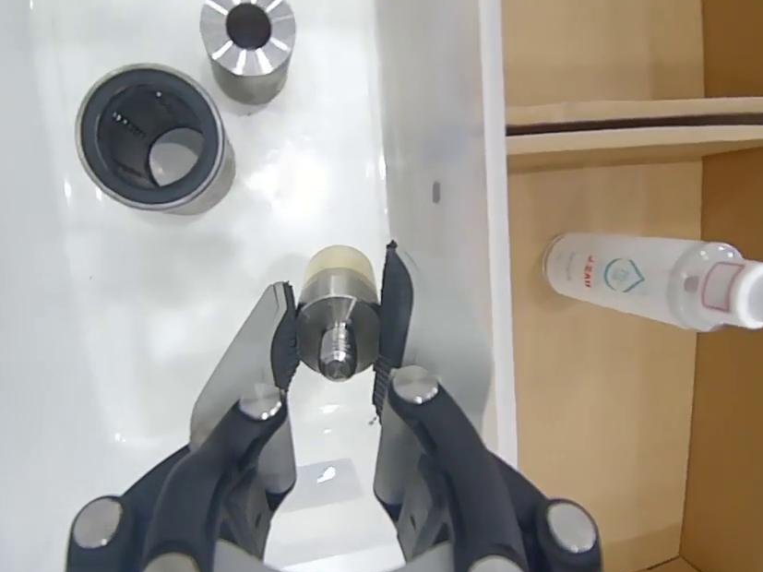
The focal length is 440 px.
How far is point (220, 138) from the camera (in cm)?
16.0
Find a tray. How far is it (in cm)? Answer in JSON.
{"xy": [102, 387], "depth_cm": 23.3}
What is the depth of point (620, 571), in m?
0.323
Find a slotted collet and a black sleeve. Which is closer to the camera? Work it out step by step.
Slotted collet: at (248, 36), depth ≈ 17.6 cm
Black sleeve: at (152, 139), depth ≈ 21.2 cm
Compare the depths: 17.6 < 21.2
Answer: slotted collet
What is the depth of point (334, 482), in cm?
26.6
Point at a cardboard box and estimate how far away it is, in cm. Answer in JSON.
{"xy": [609, 462], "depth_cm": 30.4}
